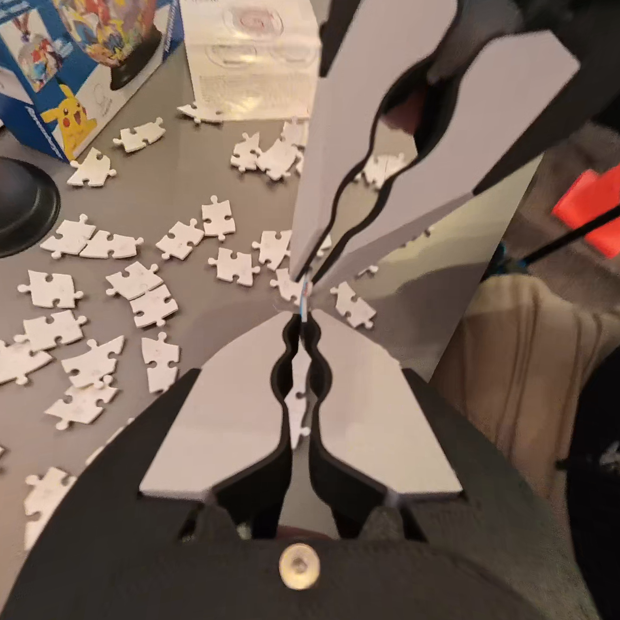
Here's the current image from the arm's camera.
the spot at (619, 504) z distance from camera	19.9 cm
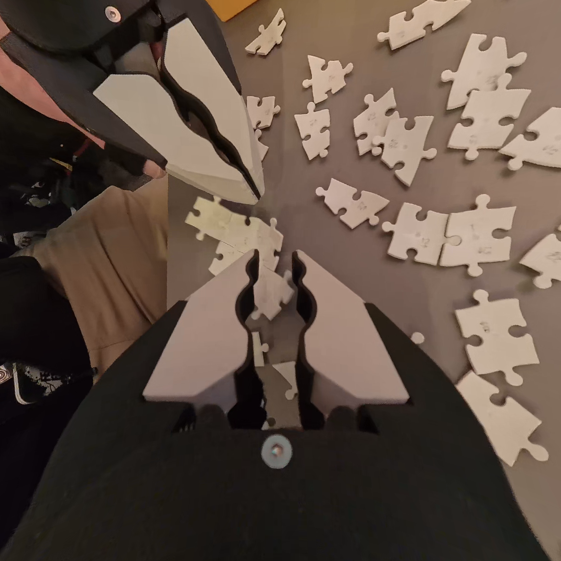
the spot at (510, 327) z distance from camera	11.9 cm
